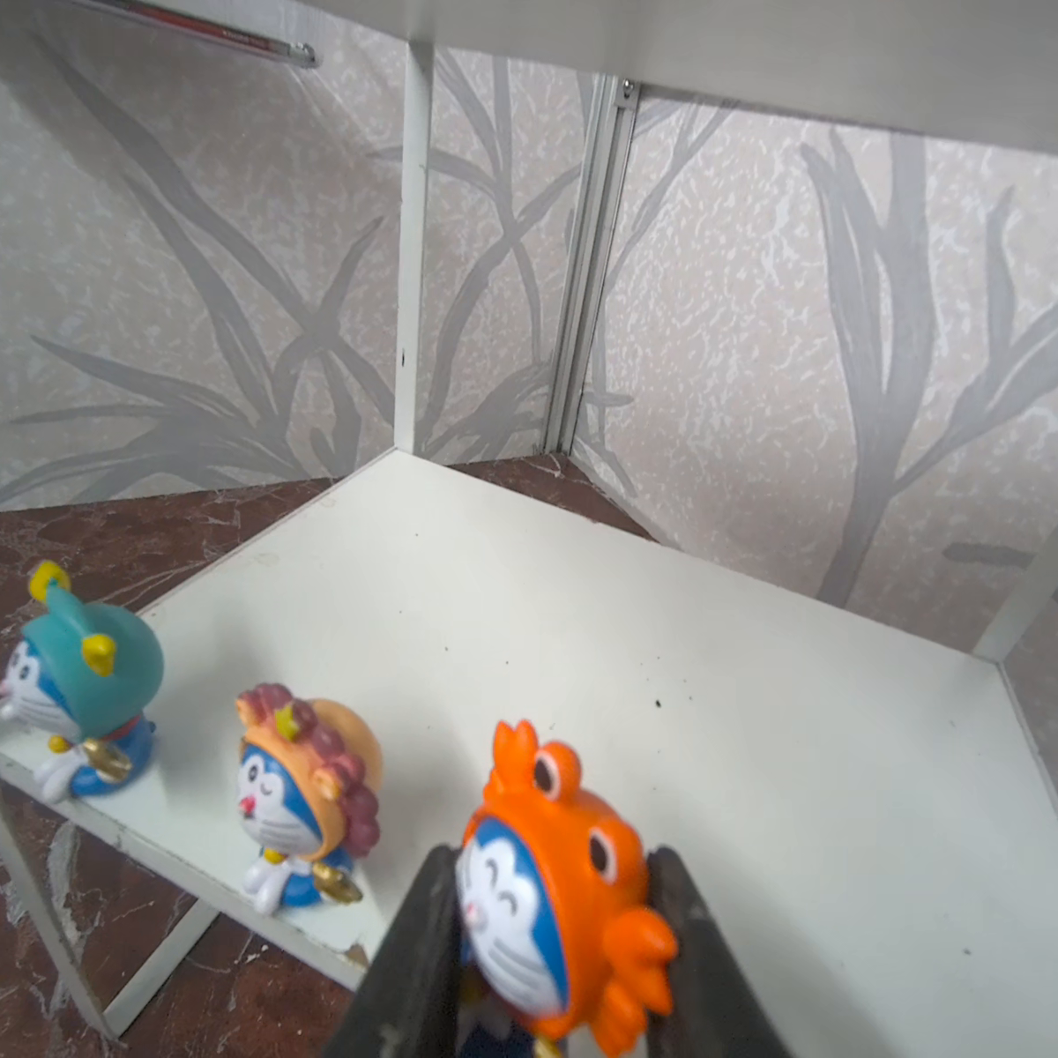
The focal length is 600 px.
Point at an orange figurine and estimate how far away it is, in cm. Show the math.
Position in the image: (569, 945)
Endpoints: (462, 924), (644, 859)
Size in pixels = sqrt((644 - 462)^2 + (924 - 859)^2) = 193 px
Actual size: about 2.4 cm
Distance = focal length * actual size / size in pixels = 600 * 2.4 / 193 = 7.5 cm
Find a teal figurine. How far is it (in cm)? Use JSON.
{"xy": [81, 681], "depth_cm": 12.5}
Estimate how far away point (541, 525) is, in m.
0.276
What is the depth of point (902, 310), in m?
0.421
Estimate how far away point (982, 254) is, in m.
0.376
